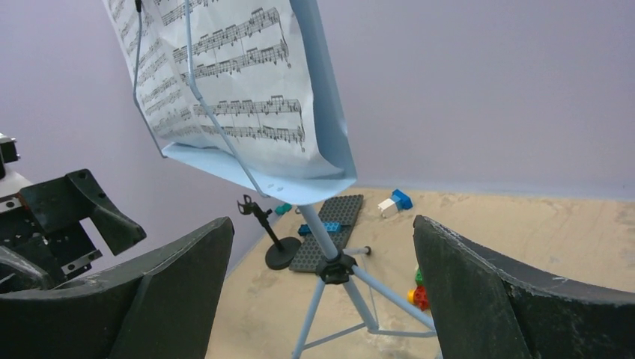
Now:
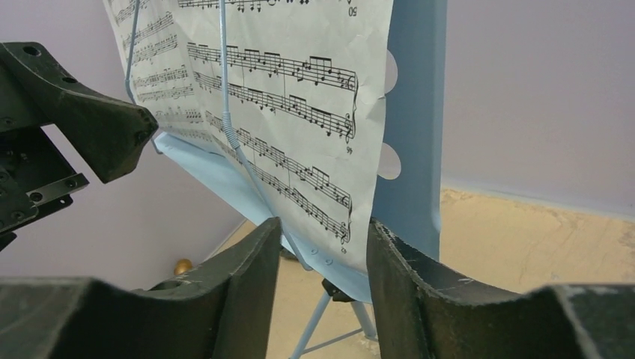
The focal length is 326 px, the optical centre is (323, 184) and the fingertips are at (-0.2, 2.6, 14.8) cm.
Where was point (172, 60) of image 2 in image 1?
[169, 73]
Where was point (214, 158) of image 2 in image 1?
[208, 151]
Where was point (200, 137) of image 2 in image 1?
[192, 132]
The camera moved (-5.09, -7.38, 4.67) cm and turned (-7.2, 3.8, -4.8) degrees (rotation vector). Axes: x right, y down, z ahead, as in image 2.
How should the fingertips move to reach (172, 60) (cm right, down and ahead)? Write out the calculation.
In image 1: (169, 73)
Lens distortion: small
Corrected for the turn = (169, 73) rotated by (7.2, -3.8, 4.8) degrees = (145, 5)
Parallax in y = 5 - 60 = -55 px
Pixels from centre = 5 - 184 = -179 px
Depth = (focal length * move down - pixels from centre * move ahead) / parallax = (326 * (-7.38) - (-179) * 4.67) / (-55) = (-2405.88 - (-835.93)) / (-55) = -1569.95 / (-55) = 28.5 cm
Right of the camera: about -13.3 cm
Down from the camera: about -11.0 cm
Offset = (right, down, depth) - fingertips = (-13.3, -11.0, 28.5) - (-0.2, 2.6, 14.8) = (-13.1, -13.6, 13.7) cm
Would closing now pinch that exact spot? no
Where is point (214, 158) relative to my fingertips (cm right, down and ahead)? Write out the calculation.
In image 1: (208, 151)
Lens distortion: small
Corrected for the turn = (208, 151) rotated by (7.2, -3.8, 4.8) degrees = (185, 96)
Parallax in y = 96 - 158 = -62 px
Pixels from centre = 96 - 184 = -88 px
Depth = (focal length * move down - pixels from centre * move ahead) / parallax = (326 * (-7.38) - (-88) * 4.67) / (-62) = (-2405.88 - (-410.96)) / (-62) = -1994.92 / (-62) = 32.2 cm
Right of the camera = (x - centre x) * depth / focal length = (214 - 323) * 32.2 / 326 = -10.8 cm
Down from the camera = (y - centre y) * depth / focal length = (158 - 184) * 32.2 / 326 = -2.6 cm
Offset = (right, down, depth) - fingertips = (-10.8, -2.6, 32.2) - (-0.2, 2.6, 14.8) = (-10.6, -5.2, 17.4) cm
Would closing now pinch that exact spot? no
